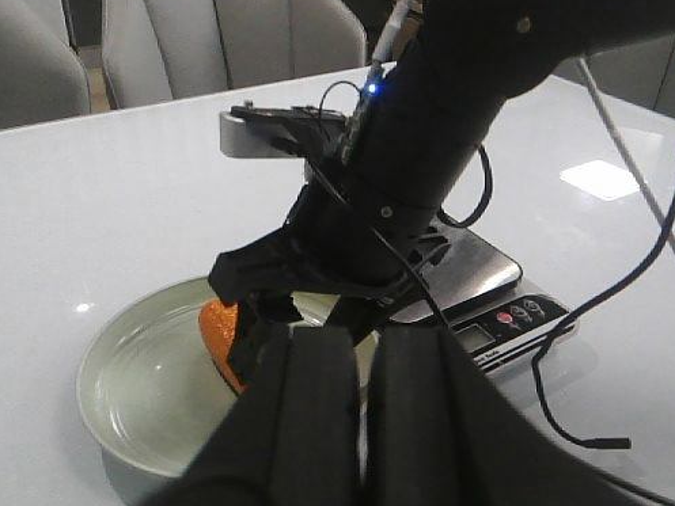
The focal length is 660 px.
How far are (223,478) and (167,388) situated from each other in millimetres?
400

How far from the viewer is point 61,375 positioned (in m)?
0.476

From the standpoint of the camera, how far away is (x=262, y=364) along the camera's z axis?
9.9cm

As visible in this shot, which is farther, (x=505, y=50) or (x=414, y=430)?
(x=505, y=50)

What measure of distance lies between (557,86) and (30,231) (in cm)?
76.7

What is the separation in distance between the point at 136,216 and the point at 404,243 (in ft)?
1.329

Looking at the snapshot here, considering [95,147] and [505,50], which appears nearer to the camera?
[505,50]

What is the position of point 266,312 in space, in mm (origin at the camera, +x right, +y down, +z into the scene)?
(-37, 31, 352)

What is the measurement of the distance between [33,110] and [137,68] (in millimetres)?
176

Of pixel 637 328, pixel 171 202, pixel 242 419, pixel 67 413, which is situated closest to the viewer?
pixel 242 419

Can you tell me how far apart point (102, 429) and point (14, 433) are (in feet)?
0.216

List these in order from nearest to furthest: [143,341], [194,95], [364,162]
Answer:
[364,162]
[143,341]
[194,95]

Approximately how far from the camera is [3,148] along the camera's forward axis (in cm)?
78.4

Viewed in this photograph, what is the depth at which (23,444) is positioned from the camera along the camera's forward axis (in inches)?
16.77

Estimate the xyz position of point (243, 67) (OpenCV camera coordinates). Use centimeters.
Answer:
(-17.8, -35.4, 126.1)

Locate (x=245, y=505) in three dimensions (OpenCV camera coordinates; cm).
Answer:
(-0.9, 2.5, 6.8)

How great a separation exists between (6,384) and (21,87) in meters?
0.692

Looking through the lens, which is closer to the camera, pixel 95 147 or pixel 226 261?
pixel 226 261

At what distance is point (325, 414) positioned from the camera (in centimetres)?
8.6

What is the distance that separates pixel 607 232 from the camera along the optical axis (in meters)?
0.654

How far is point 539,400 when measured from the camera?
1.525 ft

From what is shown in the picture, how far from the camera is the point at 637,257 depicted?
2.027 feet

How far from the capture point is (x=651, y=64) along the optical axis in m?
1.121
